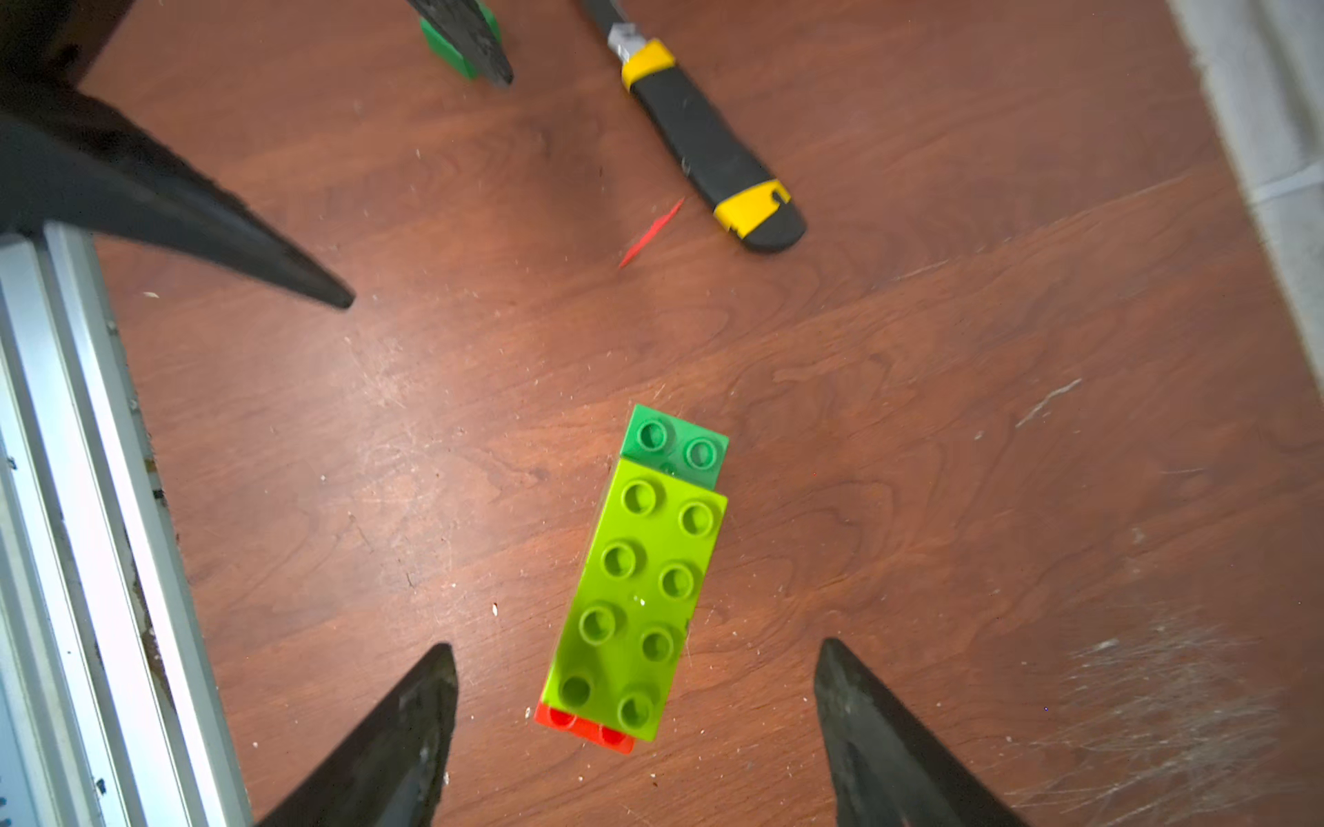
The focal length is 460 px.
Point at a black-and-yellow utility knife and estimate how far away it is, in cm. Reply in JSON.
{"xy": [710, 151], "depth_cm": 27.0}
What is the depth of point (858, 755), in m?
0.079
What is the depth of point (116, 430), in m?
0.262
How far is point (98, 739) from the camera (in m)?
0.253
